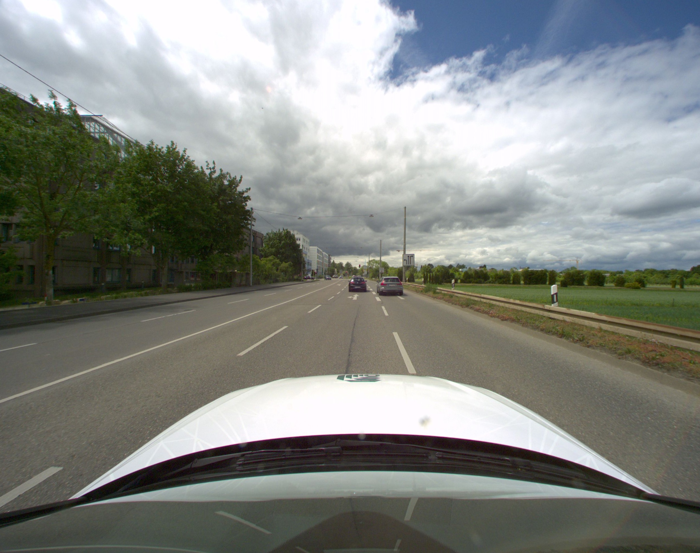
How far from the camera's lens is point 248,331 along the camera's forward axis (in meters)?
7.28

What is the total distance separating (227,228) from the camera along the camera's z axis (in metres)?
30.8

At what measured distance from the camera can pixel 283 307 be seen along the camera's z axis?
1299 centimetres

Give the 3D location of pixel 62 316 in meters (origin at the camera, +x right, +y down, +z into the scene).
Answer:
(-10.97, 1.52, 9.84)

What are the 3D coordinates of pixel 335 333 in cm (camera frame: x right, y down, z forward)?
(-53, 154, 702)

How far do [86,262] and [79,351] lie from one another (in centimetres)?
3022

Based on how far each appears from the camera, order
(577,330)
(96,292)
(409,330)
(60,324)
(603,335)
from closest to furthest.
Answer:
(603,335)
(577,330)
(409,330)
(60,324)
(96,292)

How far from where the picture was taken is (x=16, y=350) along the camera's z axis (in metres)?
5.67

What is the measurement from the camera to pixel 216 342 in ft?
20.0

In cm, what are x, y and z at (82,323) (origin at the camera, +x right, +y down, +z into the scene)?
(-954, 167, 917)

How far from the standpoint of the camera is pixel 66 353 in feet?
17.7

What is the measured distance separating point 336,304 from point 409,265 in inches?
845

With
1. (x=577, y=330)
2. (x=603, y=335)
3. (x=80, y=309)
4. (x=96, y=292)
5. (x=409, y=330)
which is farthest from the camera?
(x=96, y=292)

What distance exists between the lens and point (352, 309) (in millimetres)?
11831

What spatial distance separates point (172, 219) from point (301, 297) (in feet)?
47.1

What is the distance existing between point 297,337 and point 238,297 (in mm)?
14606

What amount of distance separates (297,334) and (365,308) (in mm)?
5506

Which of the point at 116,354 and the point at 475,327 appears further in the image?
the point at 475,327

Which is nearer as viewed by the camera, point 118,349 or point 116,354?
point 116,354

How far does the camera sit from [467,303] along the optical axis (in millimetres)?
11043

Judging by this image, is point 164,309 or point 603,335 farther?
point 164,309

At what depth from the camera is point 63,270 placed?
24650mm

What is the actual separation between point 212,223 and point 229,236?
19.1 ft
